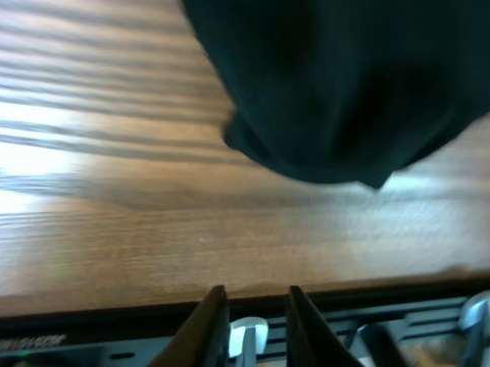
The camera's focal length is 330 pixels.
<question>Where is the cloth seen at (362,77) left-right relative to the gripper fingers, and how far? Roughly is fine.</question>
<answer>0.05 m to the right</answer>
<question>The cloth seen at (362,77): how far in front of the fingers, along the direction the hand points? Roughly is fine.</question>
<answer>0.11 m</answer>
<question>As the gripper's camera sees it, which way, up or down, to aim at the cloth seen at (362,77)?</question>
<answer>up</answer>
